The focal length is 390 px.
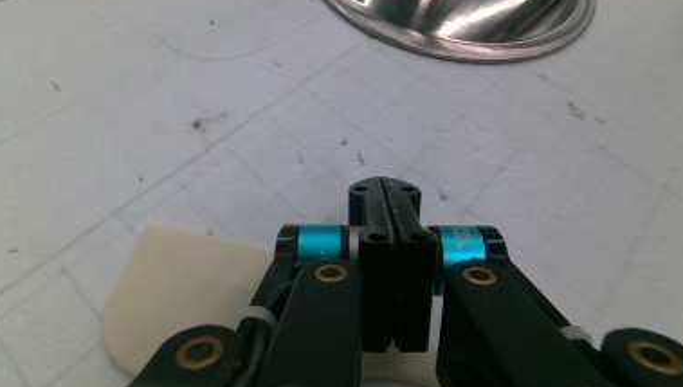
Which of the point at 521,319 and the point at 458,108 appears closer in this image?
the point at 521,319

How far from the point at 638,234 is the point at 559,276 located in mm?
35

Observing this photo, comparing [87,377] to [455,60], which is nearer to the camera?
[87,377]

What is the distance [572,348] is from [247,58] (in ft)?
0.49

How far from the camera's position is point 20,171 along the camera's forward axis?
12.5 centimetres

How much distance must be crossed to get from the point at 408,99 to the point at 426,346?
0.10m

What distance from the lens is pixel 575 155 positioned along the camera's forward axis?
0.14 m

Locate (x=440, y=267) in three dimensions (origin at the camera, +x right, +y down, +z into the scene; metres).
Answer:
(0.019, 0.014, 0.076)

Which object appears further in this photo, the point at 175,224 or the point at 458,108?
the point at 458,108

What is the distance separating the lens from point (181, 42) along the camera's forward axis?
0.16 m

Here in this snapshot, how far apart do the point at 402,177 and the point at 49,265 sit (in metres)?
0.11

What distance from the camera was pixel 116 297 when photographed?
10.6cm

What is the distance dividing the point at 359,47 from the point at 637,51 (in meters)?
0.13

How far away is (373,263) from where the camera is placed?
74mm

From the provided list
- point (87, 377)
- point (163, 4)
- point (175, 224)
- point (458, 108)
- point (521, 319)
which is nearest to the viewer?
point (521, 319)

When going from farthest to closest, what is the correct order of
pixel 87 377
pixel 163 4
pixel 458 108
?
1. pixel 163 4
2. pixel 458 108
3. pixel 87 377

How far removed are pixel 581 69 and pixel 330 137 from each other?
0.387 feet

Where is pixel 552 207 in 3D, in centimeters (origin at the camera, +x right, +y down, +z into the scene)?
(7.1, 0.5, 13.2)

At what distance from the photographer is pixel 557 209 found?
0.431 feet

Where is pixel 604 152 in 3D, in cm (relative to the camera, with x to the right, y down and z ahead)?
(9.9, -1.6, 14.6)

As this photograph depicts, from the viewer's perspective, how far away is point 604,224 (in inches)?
5.10

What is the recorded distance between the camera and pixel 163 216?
0.12 m

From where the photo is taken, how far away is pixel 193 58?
15.8 cm
